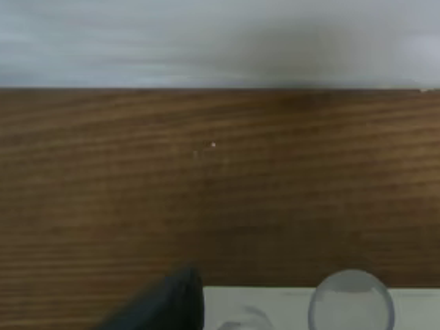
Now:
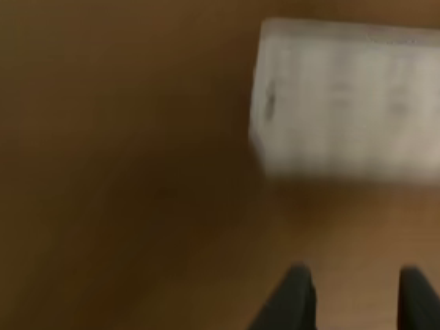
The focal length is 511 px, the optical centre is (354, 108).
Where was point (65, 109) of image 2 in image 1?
out of view
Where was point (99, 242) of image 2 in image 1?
out of view
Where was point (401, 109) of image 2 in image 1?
out of view
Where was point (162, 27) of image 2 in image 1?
[79, 257]
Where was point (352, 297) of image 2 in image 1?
out of view
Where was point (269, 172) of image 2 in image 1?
out of view
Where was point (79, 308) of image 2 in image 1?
out of view
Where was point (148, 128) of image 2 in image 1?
out of view
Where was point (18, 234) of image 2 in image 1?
out of view
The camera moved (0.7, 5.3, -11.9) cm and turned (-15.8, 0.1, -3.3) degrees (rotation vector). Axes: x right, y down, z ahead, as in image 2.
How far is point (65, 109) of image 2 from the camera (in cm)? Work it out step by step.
Match in image 1: out of view, so can't triangulate
Depth ≈ 33.6 cm
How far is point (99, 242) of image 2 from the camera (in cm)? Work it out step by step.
Match in image 1: out of view, so can't triangulate
Depth ≈ 30.8 cm
